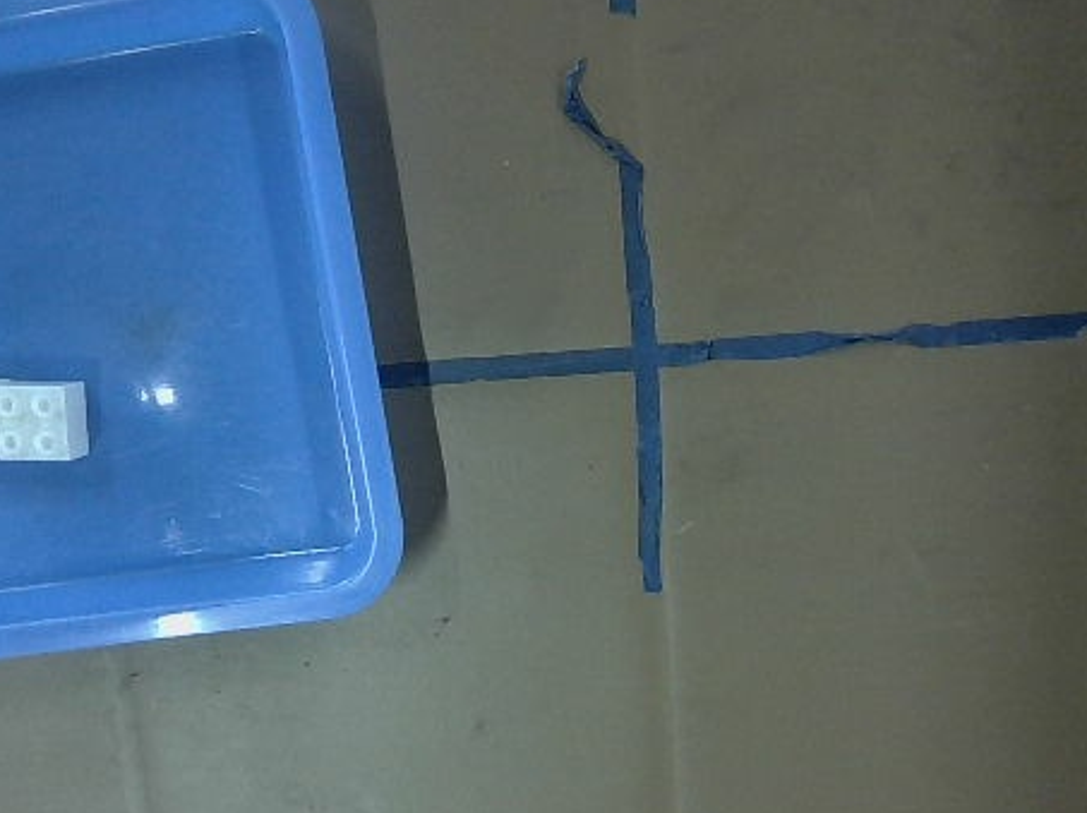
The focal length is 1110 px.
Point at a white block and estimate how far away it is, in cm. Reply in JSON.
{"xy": [39, 416], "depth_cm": 46.9}
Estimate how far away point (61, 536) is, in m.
0.498
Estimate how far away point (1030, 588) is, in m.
0.466
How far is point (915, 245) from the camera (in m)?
0.442
